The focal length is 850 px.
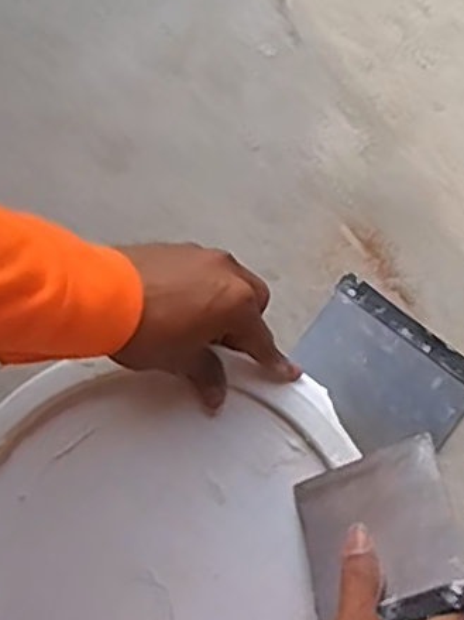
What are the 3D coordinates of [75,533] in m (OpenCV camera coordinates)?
(-0.104, 0.148, 0.582)

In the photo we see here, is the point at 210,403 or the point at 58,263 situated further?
the point at 210,403

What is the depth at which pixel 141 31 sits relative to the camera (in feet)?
2.051

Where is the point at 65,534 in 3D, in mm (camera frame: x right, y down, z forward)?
(-110, 149, 581)

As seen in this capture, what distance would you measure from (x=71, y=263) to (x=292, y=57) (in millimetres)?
269

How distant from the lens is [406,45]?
618mm

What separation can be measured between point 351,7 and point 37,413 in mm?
368

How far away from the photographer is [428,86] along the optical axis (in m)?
0.616

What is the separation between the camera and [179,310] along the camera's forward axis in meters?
0.486

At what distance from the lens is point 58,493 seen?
0.582m

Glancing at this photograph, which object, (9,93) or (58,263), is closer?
(58,263)

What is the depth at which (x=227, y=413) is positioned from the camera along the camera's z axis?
0.578 meters

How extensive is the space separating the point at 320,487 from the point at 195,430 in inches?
3.61

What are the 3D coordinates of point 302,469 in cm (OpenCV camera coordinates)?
(4.7, 10.5, 56.9)

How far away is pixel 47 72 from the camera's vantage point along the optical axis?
2.042 feet

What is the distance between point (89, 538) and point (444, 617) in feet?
0.777

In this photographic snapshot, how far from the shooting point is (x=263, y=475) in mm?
573

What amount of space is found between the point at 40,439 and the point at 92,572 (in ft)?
0.308

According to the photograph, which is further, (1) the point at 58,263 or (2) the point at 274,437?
(2) the point at 274,437

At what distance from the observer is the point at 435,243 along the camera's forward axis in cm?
59.9

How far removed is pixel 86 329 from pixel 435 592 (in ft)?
0.796
